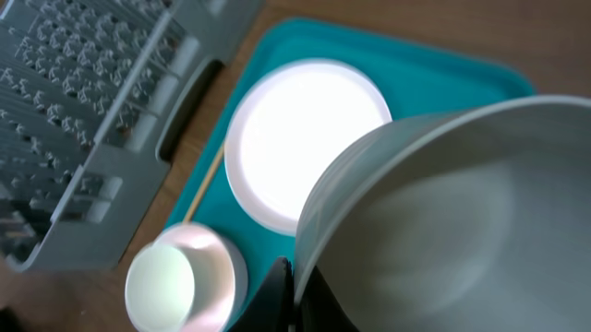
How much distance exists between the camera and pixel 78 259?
348 mm

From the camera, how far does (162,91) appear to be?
13.84 inches

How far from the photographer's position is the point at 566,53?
0.865 feet

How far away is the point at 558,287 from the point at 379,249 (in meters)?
0.073

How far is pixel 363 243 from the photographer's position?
0.467 ft

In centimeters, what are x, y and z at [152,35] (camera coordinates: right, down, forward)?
(-14.8, -13.7, 31.5)

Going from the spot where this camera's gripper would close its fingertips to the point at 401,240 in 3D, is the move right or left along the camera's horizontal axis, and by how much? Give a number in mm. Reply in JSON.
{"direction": "right", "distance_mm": 53}

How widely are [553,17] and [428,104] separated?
13.3 centimetres

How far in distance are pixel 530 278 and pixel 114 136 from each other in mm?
369

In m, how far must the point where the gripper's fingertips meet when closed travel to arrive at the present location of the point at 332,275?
0.047

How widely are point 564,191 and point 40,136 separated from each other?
2.012 ft

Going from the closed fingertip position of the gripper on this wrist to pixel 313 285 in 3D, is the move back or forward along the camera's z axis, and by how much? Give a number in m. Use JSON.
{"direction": "back", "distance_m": 0.022}

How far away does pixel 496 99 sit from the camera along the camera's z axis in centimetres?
27.2

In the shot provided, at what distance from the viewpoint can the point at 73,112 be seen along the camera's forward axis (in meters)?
0.465

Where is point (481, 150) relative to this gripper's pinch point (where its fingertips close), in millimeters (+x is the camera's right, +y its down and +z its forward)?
(80, -41, 31)

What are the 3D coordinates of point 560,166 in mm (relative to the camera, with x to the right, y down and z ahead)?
(104, 1, 116)

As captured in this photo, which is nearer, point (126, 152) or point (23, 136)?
point (126, 152)

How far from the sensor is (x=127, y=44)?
1.478ft

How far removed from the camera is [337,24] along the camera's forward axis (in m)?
0.356

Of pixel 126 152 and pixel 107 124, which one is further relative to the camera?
pixel 126 152

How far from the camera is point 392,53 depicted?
12.41 inches

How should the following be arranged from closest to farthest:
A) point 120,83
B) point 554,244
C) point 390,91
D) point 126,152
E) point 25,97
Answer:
1. point 554,244
2. point 390,91
3. point 126,152
4. point 120,83
5. point 25,97

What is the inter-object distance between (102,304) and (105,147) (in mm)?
223

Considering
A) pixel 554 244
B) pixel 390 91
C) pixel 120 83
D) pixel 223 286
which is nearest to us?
pixel 554 244

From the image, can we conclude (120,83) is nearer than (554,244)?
No

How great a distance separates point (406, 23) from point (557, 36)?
0.438 feet

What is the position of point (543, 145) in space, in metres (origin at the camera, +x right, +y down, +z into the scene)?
(0.095, -0.007, 0.113)
